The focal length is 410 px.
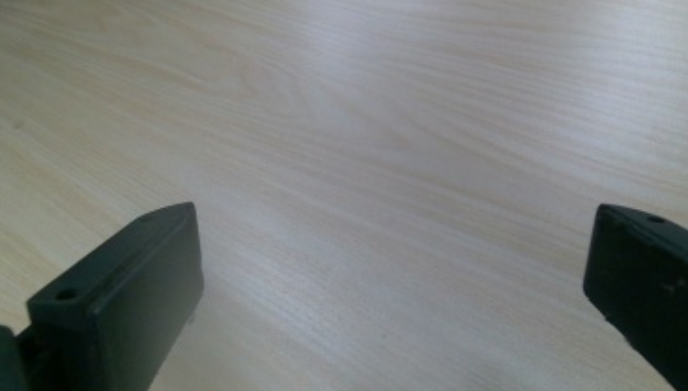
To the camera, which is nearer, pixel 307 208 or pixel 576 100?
pixel 307 208

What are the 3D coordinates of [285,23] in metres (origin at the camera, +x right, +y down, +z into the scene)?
(-0.039, -0.115, 0.269)

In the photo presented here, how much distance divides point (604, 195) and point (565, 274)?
0.147 feet

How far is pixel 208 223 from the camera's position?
18.2 centimetres

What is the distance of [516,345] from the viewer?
14.1 cm

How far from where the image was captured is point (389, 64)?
0.235 metres

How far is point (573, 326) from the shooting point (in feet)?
0.467

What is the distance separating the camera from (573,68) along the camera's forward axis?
219 millimetres

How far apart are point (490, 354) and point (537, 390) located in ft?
0.057

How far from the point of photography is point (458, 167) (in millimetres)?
187

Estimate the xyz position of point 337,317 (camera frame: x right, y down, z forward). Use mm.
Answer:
(-2, 45, 153)

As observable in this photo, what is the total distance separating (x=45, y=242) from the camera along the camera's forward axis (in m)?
0.185

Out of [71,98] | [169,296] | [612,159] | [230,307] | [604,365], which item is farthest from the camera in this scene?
[71,98]

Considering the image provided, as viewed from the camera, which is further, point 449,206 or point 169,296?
point 449,206

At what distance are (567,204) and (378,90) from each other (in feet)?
0.363

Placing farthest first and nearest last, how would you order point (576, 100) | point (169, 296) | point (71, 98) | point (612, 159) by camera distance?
point (71, 98) > point (576, 100) > point (612, 159) > point (169, 296)

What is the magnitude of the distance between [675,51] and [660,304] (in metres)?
0.219

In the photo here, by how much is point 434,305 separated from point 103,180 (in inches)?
6.59

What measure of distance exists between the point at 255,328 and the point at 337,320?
0.031 meters

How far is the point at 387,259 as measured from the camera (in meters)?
0.164

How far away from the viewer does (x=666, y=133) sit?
187mm

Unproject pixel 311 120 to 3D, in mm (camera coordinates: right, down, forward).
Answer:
(-17, -39, 213)

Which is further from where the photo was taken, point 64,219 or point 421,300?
point 64,219
